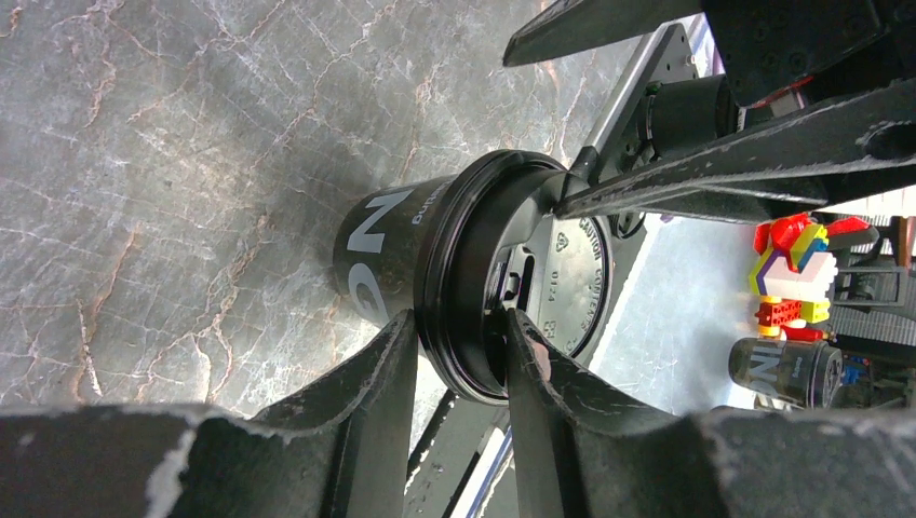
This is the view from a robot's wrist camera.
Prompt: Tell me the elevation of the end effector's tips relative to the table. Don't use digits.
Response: ninety millimetres

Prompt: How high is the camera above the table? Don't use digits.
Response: one hundred ninety-eight millimetres

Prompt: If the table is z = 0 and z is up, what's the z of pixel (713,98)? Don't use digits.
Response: sixty-five millimetres

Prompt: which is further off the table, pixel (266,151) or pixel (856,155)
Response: pixel (856,155)

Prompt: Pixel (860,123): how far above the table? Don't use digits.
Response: one hundred eighty millimetres

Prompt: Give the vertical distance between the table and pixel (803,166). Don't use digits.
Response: one hundred seventy millimetres

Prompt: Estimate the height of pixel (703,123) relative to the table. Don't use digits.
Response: fifty-nine millimetres

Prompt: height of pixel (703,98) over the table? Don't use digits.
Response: fifty-seven millimetres

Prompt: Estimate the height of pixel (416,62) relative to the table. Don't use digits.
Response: zero millimetres

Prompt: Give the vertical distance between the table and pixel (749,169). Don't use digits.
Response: one hundred fifty-nine millimetres

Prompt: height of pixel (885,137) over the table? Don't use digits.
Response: one hundred eighty-four millimetres

